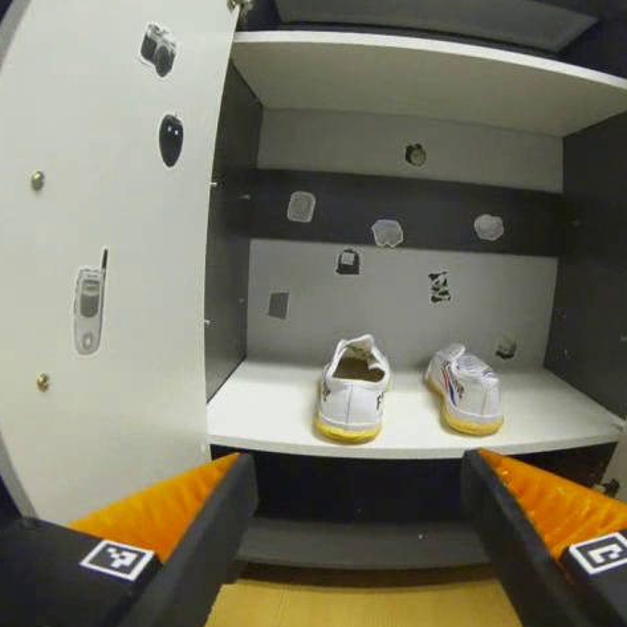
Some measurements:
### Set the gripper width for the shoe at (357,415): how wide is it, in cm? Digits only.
6.4

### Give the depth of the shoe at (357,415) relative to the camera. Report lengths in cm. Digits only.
38.7

